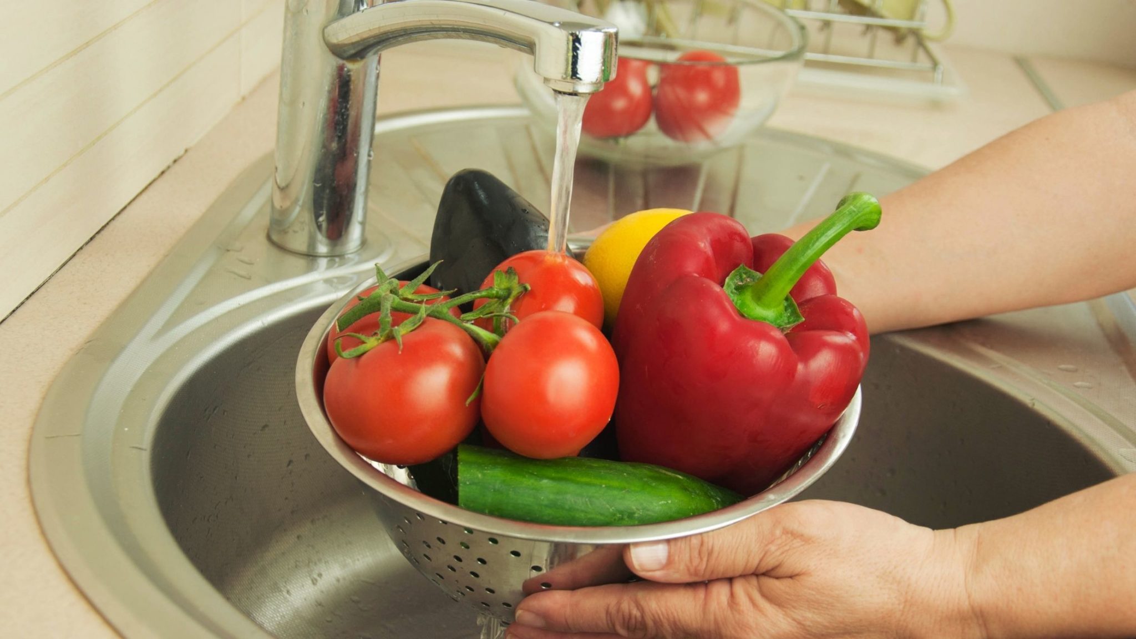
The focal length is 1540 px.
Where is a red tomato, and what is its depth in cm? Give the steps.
Location: (407, 395)
Endpoints: (335, 430), (482, 358)
Apparent size = sqrt((482 - 335)**2 + (430 - 358)**2) = 164 px
True size ~ 6.4 cm
Depth = focal length * true size / apparent size = 1540 * 6.4 / 164 = 60.1 cm
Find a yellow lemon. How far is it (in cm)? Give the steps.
Location: (624, 253)
Endpoints: (603, 318), (652, 208)
Apparent size = sqrt((652 - 603)**2 + (318 - 208)**2) = 120 px
True size ~ 5.8 cm
Depth = focal length * true size / apparent size = 1540 * 5.8 / 120 = 74.4 cm
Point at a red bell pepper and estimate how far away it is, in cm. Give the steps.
Location: (736, 348)
Endpoints: (668, 466), (852, 193)
Apparent size = sqrt((852 - 668)**2 + (466 - 193)**2) = 329 px
True size ~ 13.7 cm
Depth = focal length * true size / apparent size = 1540 * 13.7 / 329 = 64.1 cm
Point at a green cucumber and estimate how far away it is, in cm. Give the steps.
Location: (581, 490)
Endpoints: (458, 481), (738, 501)
Apparent size = sqrt((738 - 458)**2 + (501 - 481)**2) = 281 px
True size ~ 11.1 cm
Depth = focal length * true size / apparent size = 1540 * 11.1 / 281 = 60.8 cm
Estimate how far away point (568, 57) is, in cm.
62.5
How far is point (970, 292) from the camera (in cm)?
85.7
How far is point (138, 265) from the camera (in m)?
0.801
